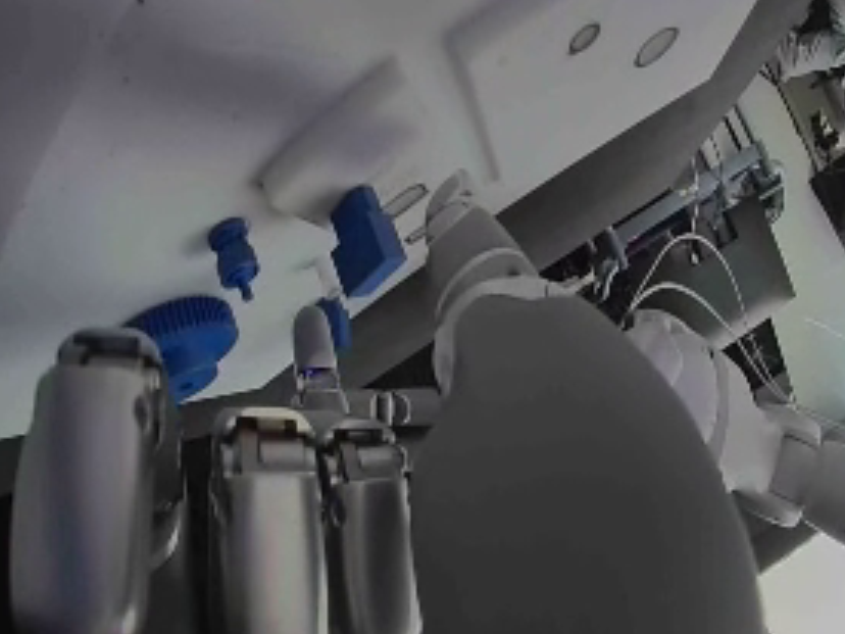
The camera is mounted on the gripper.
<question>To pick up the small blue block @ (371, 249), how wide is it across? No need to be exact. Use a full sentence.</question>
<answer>The width across the small blue block @ (371, 249) works out to 2 cm.</answer>
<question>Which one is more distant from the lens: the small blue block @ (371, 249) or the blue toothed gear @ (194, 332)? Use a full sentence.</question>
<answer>Looking at the small blue block @ (371, 249) and the blue toothed gear @ (194, 332), the one further back is the blue toothed gear.</answer>
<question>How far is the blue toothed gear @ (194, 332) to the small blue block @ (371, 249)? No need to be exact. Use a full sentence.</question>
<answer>The direct distance between the blue toothed gear @ (194, 332) and the small blue block @ (371, 249) works out to 8 cm.</answer>
